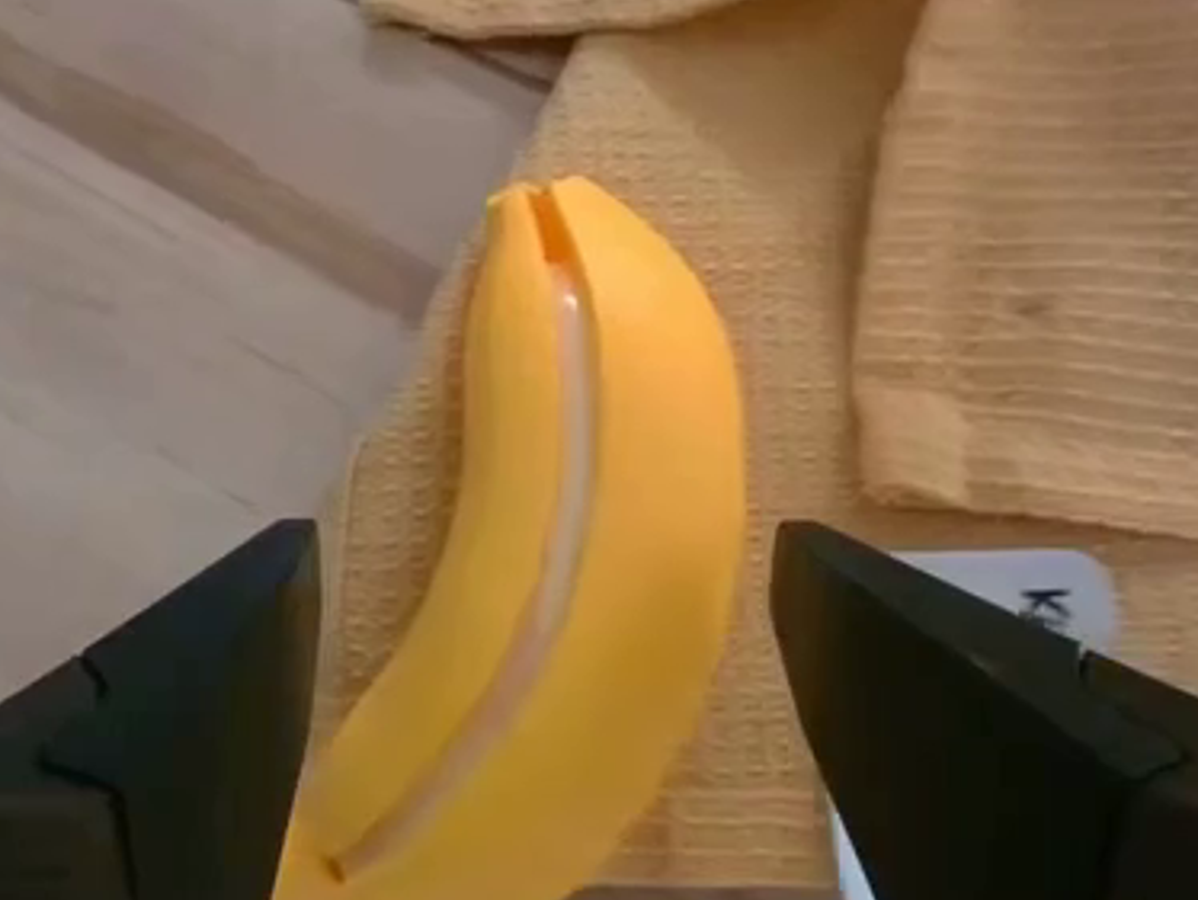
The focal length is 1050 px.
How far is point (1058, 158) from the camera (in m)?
0.137
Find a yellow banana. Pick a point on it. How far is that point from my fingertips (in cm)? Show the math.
Where the fingertips would meet: pixel (575, 571), depth ~ 10.9 cm
Yellow banana: pixel (542, 568), depth ~ 11.4 cm
Ahead = object depth - fingertip depth = 11.4 - 10.9 = 0.5 cm
Right of the fingertips ~ -0.3 cm
Down from the fingertips ~ 0.1 cm
Distance = sqrt(ahead**2 + right**2 + down**2) = sqrt(0.5**2 + (-0.3)**2 + 0.1**2) = 0.6 cm
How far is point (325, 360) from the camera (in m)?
0.159
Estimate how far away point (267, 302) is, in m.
0.162
